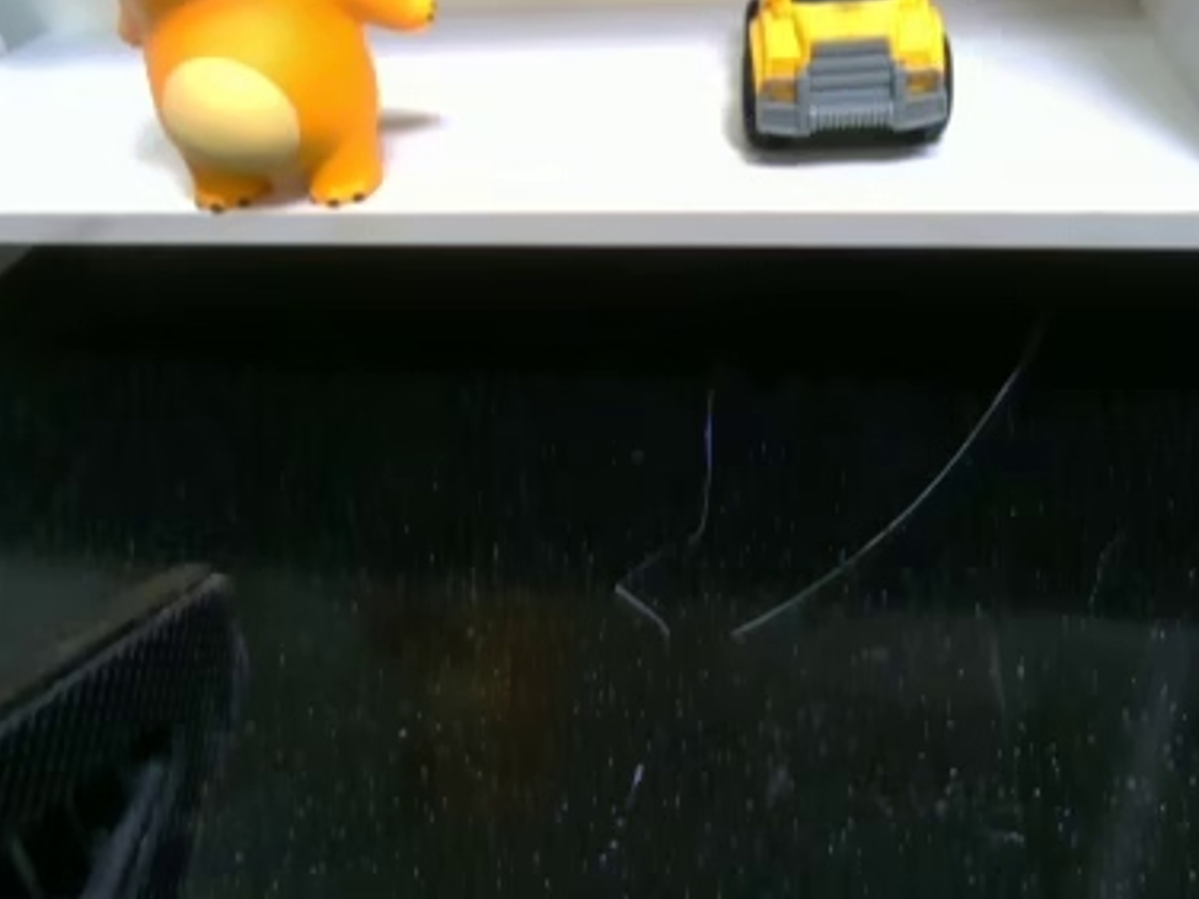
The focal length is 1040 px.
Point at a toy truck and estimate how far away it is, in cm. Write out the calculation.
Position in the image: (846, 49)
Opposite edges: (747, 12), (932, 4)
Span in the image = sqrt((932 - 747)**2 + (12 - 4)**2) = 185 px
Actual span ~ 5.6 cm
Depth = focal length * actual span / span in the image = 1040 * 5.6 / 185 = 31.5 cm
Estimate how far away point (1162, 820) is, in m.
0.235
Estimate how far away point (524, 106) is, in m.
0.382
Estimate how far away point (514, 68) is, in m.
0.415
